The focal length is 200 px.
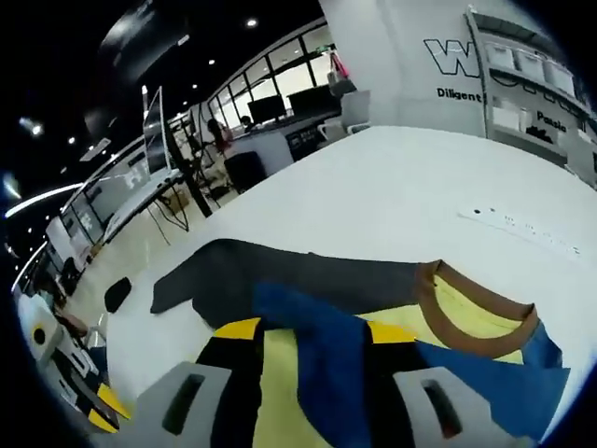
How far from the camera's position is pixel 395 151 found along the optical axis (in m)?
0.46

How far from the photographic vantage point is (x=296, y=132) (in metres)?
1.84

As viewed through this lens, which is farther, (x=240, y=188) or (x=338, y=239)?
(x=240, y=188)

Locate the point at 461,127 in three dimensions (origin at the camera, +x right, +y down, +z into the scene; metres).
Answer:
(0.664, -0.467, 0.578)

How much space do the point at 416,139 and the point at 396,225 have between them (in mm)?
483

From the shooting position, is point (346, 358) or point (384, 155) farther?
point (384, 155)

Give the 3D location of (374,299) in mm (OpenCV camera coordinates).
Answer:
(58, 59, 165)

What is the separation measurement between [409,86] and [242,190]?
245.7 centimetres

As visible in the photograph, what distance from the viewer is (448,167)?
1.099 feet

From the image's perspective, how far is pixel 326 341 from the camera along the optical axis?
14.0 centimetres

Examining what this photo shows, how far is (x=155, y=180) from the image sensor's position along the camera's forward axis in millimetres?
430

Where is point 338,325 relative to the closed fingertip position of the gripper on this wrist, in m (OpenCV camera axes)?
(0.012, 0.020, 0.020)

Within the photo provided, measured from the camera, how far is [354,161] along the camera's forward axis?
460 millimetres

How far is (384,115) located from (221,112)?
497.7 centimetres

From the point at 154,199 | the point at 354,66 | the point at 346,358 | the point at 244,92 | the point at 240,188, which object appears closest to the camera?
the point at 346,358

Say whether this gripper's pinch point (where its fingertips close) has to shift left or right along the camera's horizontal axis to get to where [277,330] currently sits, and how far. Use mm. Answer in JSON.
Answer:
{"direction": "left", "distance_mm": 41}

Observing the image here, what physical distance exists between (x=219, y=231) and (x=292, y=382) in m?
0.30

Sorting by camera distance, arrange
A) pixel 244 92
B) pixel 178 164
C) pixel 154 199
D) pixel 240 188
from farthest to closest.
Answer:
pixel 244 92, pixel 240 188, pixel 178 164, pixel 154 199

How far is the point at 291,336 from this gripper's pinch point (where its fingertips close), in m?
0.05

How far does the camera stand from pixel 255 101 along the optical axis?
6.866 ft

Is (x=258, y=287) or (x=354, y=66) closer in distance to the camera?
(x=258, y=287)

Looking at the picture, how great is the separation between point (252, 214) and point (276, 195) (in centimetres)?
7.0

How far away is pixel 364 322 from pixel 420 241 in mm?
123

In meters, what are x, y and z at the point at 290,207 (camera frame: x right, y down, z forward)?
(-0.035, -0.046, 0.348)

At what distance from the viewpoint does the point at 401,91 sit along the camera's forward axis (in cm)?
160.4

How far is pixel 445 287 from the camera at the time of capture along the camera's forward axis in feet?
0.48

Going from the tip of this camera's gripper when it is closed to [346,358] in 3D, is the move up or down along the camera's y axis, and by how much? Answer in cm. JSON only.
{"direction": "down", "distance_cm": 4.0}
